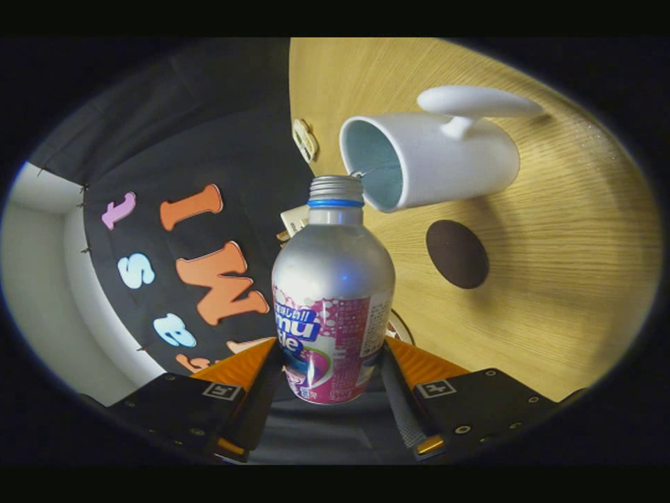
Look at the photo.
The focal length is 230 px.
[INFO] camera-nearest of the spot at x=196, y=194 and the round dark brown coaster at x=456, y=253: The round dark brown coaster at x=456, y=253
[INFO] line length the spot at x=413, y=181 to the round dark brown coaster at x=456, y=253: 140 mm
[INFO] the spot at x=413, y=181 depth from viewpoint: 90 mm
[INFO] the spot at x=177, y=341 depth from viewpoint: 727 mm
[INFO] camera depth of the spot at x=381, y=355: 123 mm
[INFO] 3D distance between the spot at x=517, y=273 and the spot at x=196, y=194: 815 mm
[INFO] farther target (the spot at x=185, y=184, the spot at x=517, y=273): The spot at x=185, y=184
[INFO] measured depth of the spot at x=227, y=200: 669 mm
